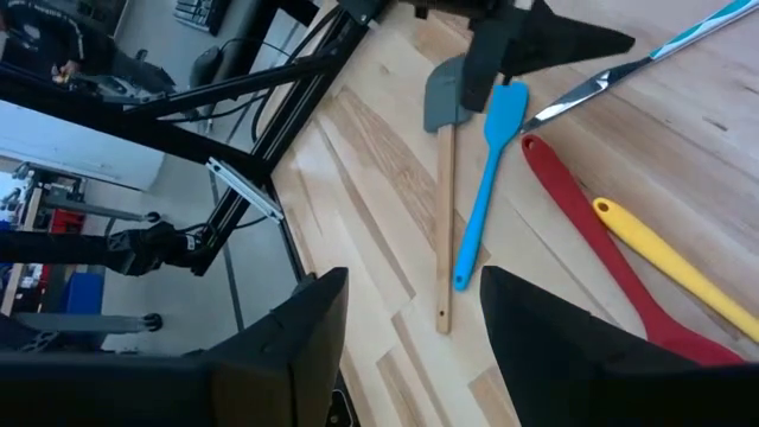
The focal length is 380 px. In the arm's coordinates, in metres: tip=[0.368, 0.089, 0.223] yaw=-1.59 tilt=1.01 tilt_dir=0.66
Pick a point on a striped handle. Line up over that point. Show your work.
Striped handle: pixel (718, 23)
Spot straight below the gripper: (632, 325)
Offset right in the image ~ 0.093 m
Offset up in the image ~ 0.196 m
Image right, in the arm's axes = (cos(yaw), sin(yaw)) = (cos(-1.59), sin(-1.59)) = (-0.019, -1.000)
Image up, in the arm's axes = (-sin(yaw), cos(yaw)) = (1.000, -0.019)
Move = offset right * image right + offset up * image up = 0.093 * (-0.019, -1.000) + 0.196 * (1.000, -0.019) = (0.194, -0.097) m
Goal = tip + move = (0.368, 0.089) + (0.194, -0.097) = (0.562, -0.008) m
Distance to move = sqrt(0.194**2 + (-0.097)**2) = 0.217 m
Lined up before the move (within 0.02 m)? 0.217 >= 0.02, so no
